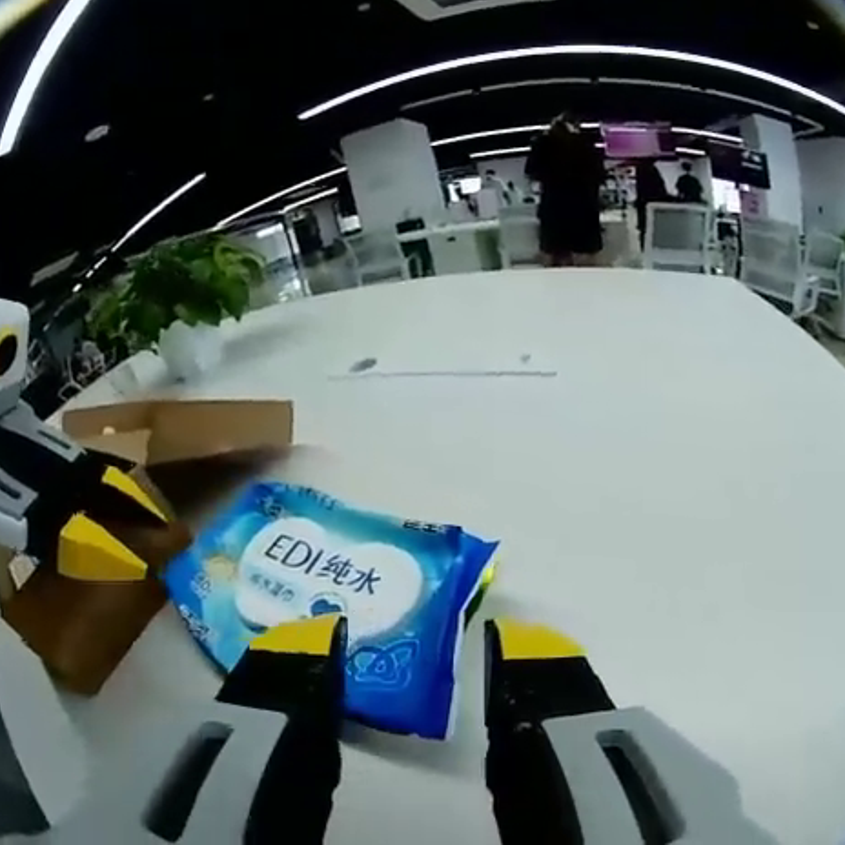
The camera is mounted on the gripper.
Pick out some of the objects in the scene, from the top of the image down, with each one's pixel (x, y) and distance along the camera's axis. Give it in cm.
- white office chair: [518, 232]; 267.0 cm
- white office chair: [678, 237]; 169.2 cm
- white office chair: [376, 255]; 309.4 cm
- green potted plant: [172, 299]; 58.9 cm
- blue wet wipes pack: [283, 550]; 20.4 cm

